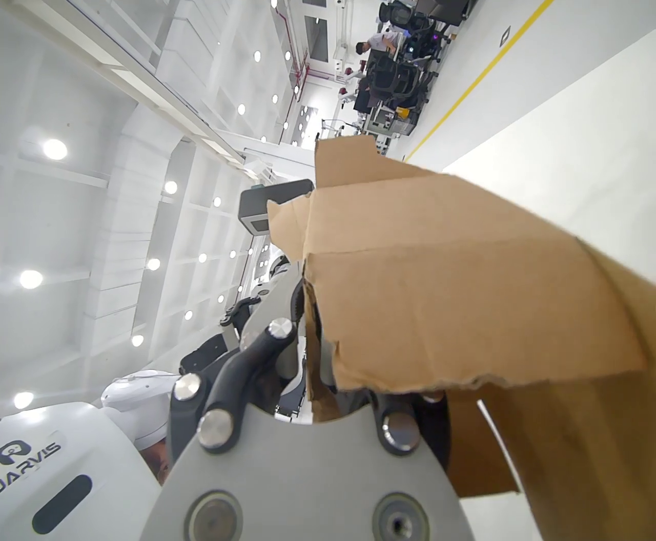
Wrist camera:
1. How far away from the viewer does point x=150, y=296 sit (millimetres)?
4852
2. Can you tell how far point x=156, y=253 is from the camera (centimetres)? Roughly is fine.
478
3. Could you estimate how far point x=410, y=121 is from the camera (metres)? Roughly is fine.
3.21
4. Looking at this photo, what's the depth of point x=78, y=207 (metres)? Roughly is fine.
3.57
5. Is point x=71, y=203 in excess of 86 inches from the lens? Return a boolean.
True
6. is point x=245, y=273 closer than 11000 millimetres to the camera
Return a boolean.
True
